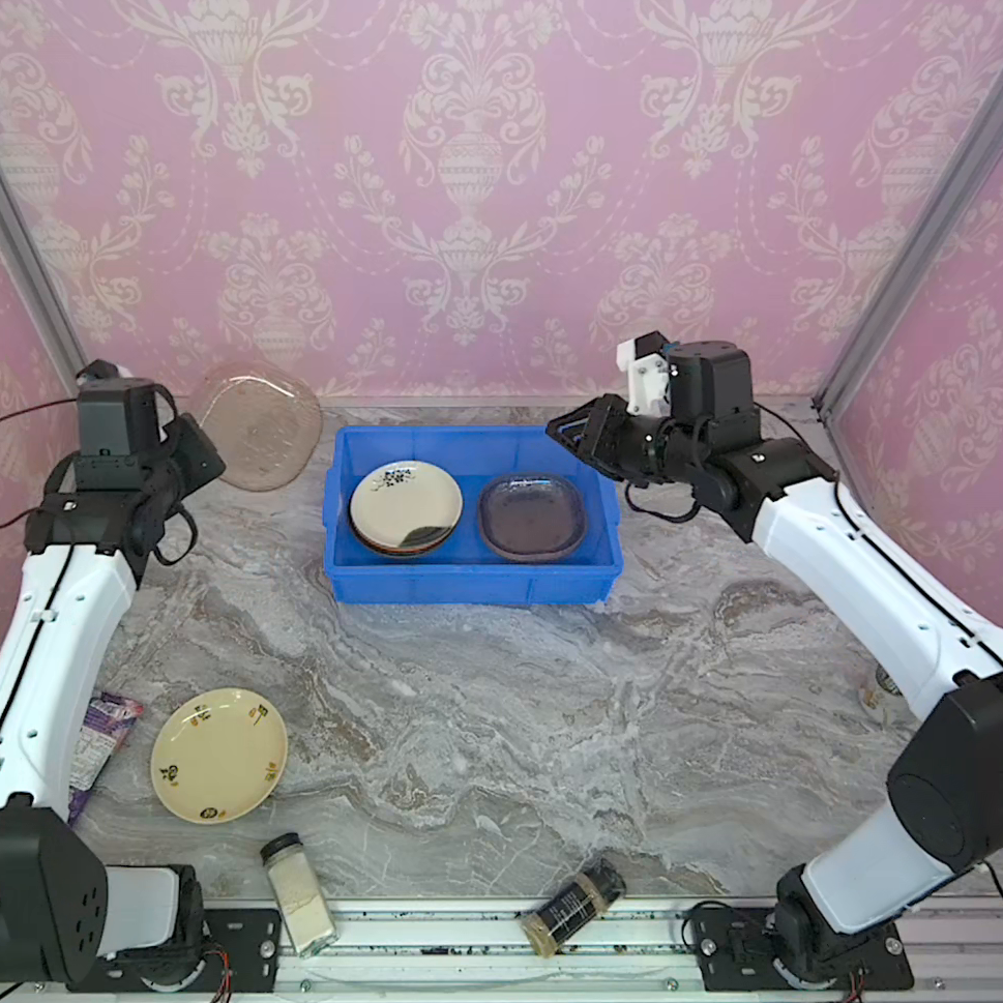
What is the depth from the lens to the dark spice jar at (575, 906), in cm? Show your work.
True size ≈ 11.3 cm
Edge pixels: (531, 944), (619, 867)
Size in the image = √((619 - 531)² + (944 - 867)²) = 117 px
Focal length ≈ 770 px
Distance from the camera = focal length · true size / size in the image = 770 · 11.3 / 117 = 74.4 cm
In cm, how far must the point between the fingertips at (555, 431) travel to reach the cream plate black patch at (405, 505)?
29.9
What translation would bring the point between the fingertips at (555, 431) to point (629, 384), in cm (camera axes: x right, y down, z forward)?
6.0, -4.1, -7.6
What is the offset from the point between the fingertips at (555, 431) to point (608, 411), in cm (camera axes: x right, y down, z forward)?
3.1, -1.2, -10.7
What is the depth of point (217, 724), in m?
0.896
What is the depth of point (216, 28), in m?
0.846
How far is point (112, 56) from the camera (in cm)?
86.6
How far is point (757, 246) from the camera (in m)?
1.051
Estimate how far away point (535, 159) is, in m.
0.955
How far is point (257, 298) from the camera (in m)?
1.119
